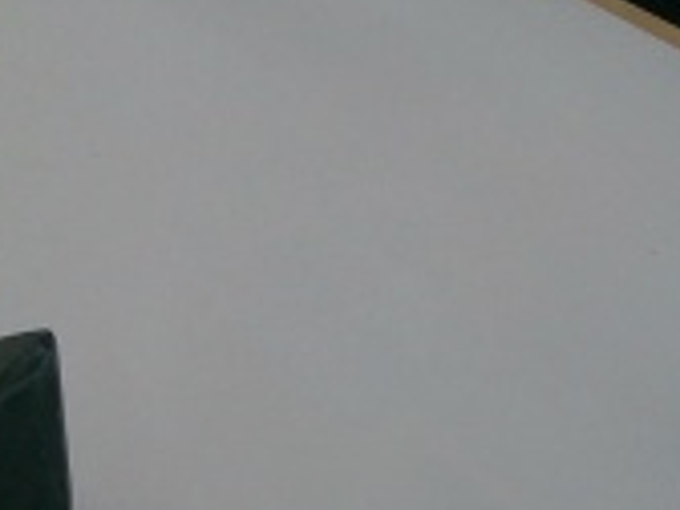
<question>how much behind point (22, 378) is point (548, 471)</question>
<answer>approximately 0.098 m</answer>
<question>What's the range from the camera to point (297, 38)?</question>
<answer>approximately 0.326 m</answer>
<question>Estimate the distance between the camera and point (560, 329).</question>
<answer>approximately 0.222 m</answer>
